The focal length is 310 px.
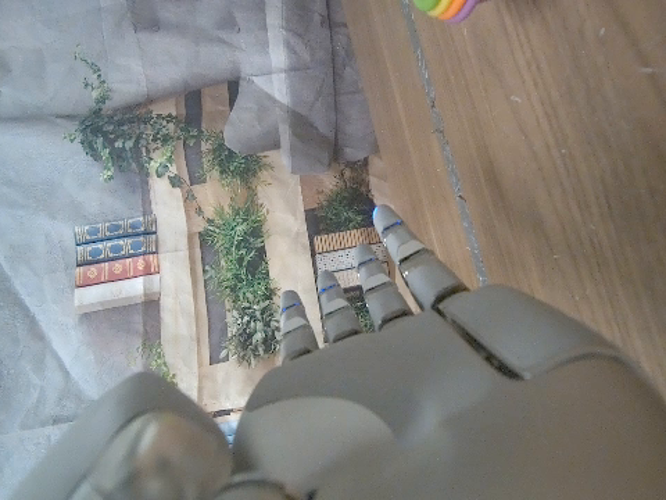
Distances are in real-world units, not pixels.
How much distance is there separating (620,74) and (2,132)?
2.790 feet

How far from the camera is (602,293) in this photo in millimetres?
143

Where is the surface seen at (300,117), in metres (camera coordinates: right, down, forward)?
(-0.060, -0.227, 0.589)

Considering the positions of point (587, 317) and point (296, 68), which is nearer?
point (587, 317)

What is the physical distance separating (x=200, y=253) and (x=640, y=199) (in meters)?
0.540

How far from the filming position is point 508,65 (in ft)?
0.568

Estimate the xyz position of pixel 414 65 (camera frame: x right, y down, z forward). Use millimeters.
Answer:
(80, -165, 307)

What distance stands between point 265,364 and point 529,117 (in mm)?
461

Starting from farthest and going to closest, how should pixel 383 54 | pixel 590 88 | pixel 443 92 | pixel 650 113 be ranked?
pixel 383 54 > pixel 443 92 > pixel 590 88 > pixel 650 113

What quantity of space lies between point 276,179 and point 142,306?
0.294 meters

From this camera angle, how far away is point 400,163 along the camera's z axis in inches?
17.14

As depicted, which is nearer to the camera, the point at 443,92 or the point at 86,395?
the point at 443,92

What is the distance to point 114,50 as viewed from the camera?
618 mm

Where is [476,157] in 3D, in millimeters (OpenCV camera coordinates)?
(106, -62, 228)

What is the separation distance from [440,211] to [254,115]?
404mm

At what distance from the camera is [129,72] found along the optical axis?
2.029 feet

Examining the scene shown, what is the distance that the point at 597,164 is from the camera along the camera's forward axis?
13.1 centimetres

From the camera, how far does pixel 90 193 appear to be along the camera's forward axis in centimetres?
55.6

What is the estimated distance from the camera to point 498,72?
182 mm

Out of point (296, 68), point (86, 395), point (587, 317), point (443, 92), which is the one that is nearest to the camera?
point (587, 317)

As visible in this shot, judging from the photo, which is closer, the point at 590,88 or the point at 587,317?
the point at 590,88

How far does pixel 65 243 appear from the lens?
547mm

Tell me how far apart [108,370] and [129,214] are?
237mm
